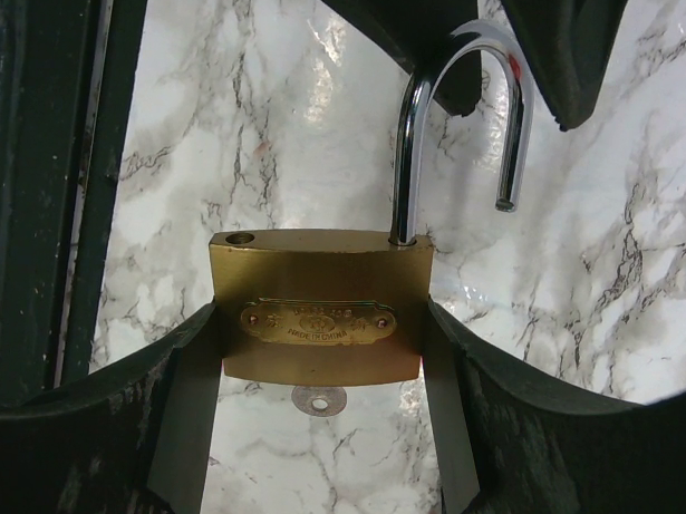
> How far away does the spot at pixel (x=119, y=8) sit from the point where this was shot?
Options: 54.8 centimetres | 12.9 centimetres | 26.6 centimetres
26.6 centimetres
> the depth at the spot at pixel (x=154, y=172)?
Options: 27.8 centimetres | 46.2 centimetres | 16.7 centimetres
27.8 centimetres
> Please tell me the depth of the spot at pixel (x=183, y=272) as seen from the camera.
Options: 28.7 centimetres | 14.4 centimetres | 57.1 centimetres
28.7 centimetres
